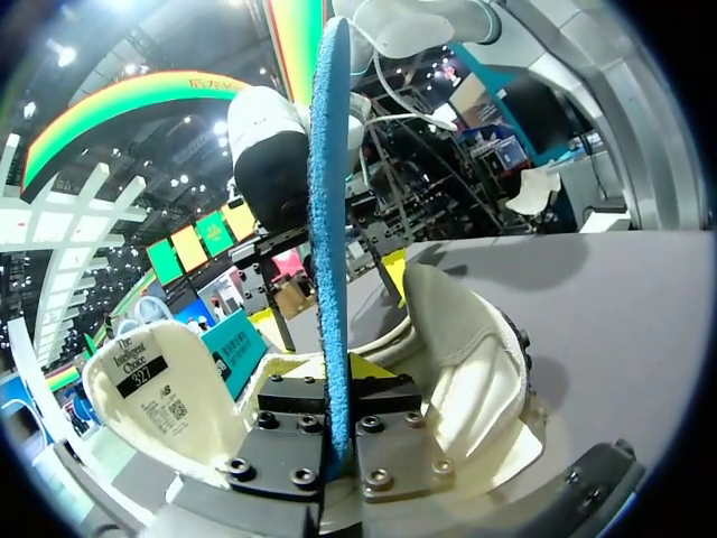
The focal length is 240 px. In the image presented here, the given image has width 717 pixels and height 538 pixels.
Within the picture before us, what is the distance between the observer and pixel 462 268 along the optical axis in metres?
0.391

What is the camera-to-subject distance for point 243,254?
0.598 ft

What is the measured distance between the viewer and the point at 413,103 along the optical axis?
7.055ft

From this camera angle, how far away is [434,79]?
5.160 metres

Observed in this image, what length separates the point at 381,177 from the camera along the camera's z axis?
85.39 inches

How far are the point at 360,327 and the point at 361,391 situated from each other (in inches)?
13.92

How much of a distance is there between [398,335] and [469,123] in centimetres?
735.5

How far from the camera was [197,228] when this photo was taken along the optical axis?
6207mm

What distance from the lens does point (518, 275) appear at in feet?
0.813

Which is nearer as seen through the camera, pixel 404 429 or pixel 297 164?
pixel 404 429

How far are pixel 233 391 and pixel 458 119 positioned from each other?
24.222 feet

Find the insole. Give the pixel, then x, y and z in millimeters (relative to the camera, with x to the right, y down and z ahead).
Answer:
[329, 225], at (-5, -11, 61)

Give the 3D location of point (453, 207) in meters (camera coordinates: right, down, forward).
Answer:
(1.059, -0.621, 2.230)

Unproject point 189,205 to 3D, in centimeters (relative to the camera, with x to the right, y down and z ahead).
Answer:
(-506.7, -197.7, 607.5)

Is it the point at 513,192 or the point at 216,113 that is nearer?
the point at 513,192

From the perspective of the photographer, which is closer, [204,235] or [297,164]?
[297,164]

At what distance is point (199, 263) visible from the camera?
6.198m
